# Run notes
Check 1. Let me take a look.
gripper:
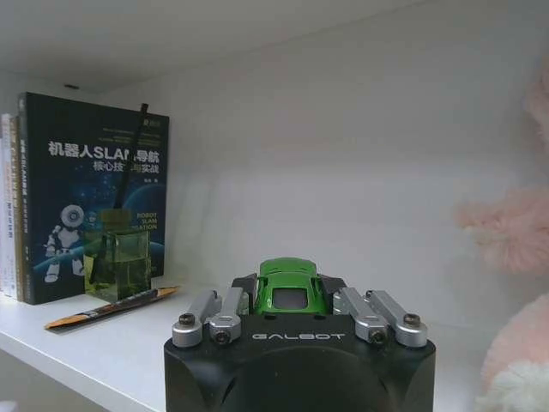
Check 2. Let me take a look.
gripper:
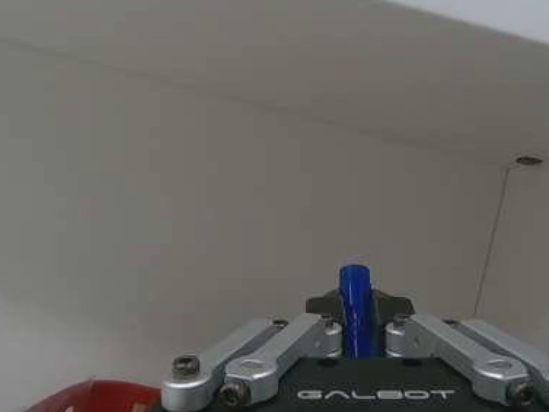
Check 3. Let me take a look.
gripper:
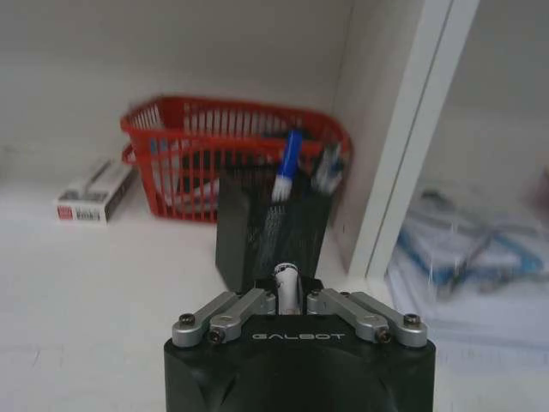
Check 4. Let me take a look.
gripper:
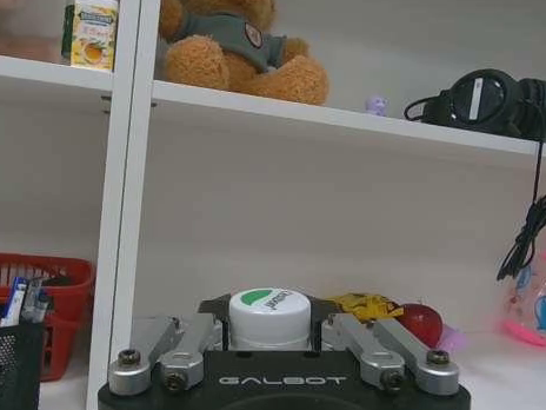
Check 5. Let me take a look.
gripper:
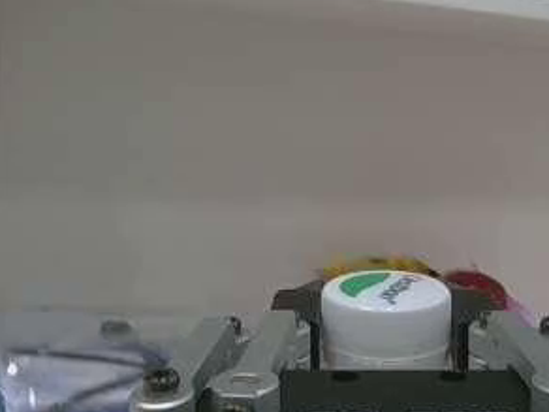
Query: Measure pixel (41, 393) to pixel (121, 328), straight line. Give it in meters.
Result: 0.160
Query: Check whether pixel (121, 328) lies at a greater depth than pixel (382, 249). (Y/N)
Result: N
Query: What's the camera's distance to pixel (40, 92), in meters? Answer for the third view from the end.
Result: 0.483
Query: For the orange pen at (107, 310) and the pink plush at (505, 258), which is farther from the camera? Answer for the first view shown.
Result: orange pen
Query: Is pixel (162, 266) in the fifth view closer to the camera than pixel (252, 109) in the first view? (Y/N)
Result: N
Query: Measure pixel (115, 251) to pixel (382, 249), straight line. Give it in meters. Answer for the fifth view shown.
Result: 0.286
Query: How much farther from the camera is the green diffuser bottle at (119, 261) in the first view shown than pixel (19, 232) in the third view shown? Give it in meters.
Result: 0.054
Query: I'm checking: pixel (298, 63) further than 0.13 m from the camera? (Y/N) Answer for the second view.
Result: Y
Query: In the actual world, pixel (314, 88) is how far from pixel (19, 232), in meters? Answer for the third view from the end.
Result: 0.405
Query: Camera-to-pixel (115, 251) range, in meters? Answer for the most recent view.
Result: 0.752
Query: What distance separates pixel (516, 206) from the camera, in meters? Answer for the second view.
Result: 0.368
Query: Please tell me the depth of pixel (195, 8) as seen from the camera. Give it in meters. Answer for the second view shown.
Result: 0.231
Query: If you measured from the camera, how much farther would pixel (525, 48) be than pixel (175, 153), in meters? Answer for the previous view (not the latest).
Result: 0.211
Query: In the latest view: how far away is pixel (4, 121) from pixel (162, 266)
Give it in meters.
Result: 0.206
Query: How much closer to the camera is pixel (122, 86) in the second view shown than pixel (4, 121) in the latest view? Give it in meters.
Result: 0.288
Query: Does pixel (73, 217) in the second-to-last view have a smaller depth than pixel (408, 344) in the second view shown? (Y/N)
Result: N
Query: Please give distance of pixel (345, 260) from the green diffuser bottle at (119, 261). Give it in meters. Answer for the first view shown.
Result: 0.268
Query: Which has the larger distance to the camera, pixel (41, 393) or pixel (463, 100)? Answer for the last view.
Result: pixel (463, 100)
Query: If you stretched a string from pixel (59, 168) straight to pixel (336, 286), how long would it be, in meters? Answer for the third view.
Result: 0.427
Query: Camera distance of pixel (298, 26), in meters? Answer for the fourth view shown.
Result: 0.746
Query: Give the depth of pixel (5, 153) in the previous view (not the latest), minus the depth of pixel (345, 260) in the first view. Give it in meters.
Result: 0.230
